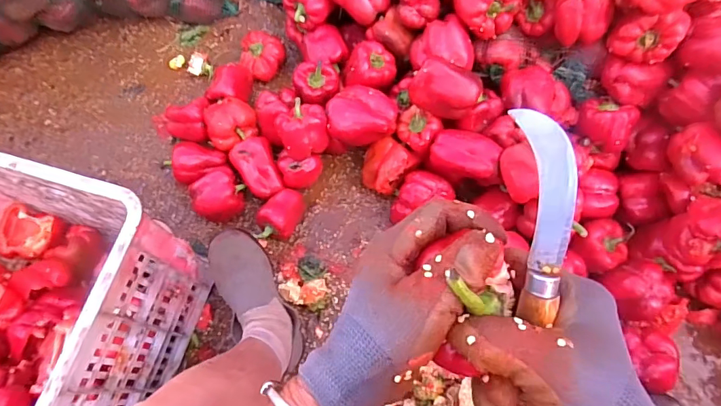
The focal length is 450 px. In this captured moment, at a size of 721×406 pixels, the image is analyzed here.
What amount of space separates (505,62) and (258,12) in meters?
0.561

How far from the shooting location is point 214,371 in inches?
17.76

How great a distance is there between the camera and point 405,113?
0.771 m

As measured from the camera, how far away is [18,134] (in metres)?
0.912

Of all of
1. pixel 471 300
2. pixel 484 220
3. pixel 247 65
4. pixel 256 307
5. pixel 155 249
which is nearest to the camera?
pixel 471 300

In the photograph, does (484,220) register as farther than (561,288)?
Yes

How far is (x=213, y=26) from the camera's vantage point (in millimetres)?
997

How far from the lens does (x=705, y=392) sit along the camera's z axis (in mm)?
706

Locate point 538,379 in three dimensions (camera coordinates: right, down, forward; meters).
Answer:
(0.086, 0.085, 0.219)

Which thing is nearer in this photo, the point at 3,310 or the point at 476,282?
the point at 476,282

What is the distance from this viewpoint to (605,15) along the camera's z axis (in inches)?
25.75

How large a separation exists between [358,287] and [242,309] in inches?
17.29

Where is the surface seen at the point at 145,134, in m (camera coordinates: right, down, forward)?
(-0.425, -0.136, 0.899)

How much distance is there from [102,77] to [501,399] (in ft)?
3.304

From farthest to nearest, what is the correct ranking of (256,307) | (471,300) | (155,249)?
(256,307)
(155,249)
(471,300)

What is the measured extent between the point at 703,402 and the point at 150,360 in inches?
32.71

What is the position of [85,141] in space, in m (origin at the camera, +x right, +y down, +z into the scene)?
(-0.543, -0.121, 0.897)

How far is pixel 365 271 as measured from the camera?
0.873ft

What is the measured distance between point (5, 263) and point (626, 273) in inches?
39.55

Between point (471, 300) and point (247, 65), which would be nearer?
point (471, 300)

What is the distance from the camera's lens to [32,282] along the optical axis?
664mm

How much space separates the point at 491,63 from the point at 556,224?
1.938 feet

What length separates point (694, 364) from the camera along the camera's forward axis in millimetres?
720
